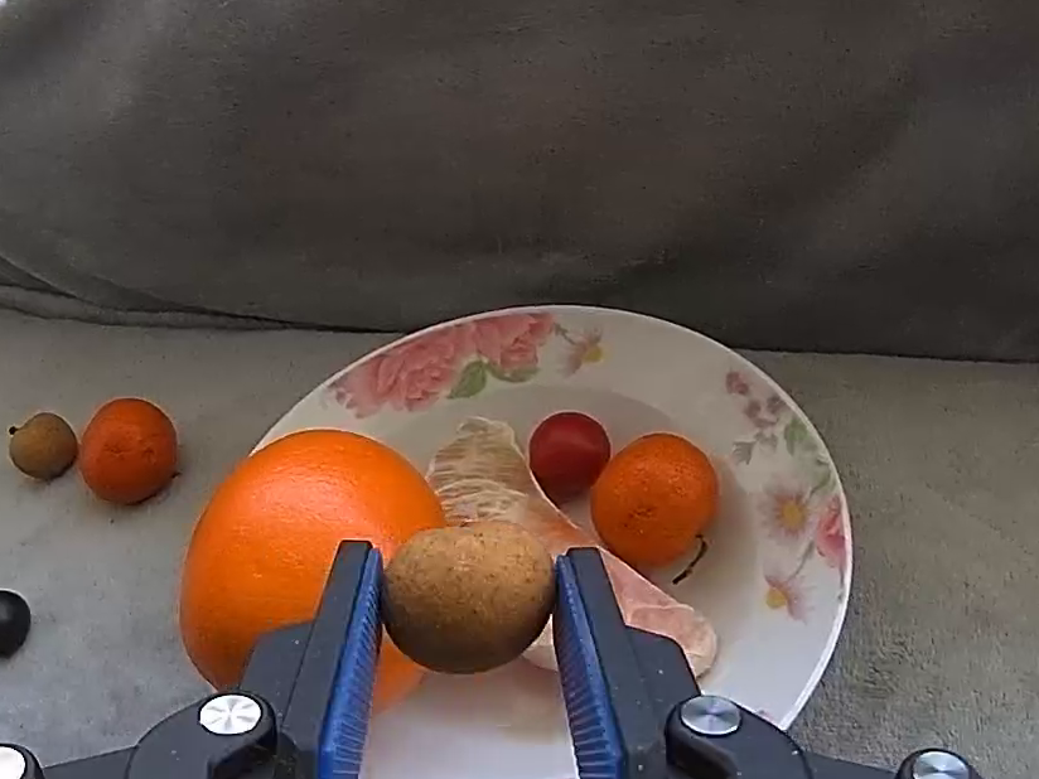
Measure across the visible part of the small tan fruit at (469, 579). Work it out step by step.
True size ≈ 2.3 cm
Edge pixels: (469, 525), (469, 672)
Apparent size = 672 - 525 = 147 px
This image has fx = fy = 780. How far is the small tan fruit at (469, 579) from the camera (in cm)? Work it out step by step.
Depth = focal length * true size / apparent size = 780 * 2.3 / 147 = 12.2 cm
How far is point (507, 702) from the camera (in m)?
0.191
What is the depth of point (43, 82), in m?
0.263
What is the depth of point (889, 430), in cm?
23.3
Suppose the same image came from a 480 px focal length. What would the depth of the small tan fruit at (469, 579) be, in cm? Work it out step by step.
Depth = focal length * true size / apparent size = 480 * 2.3 / 147 = 7.5 cm
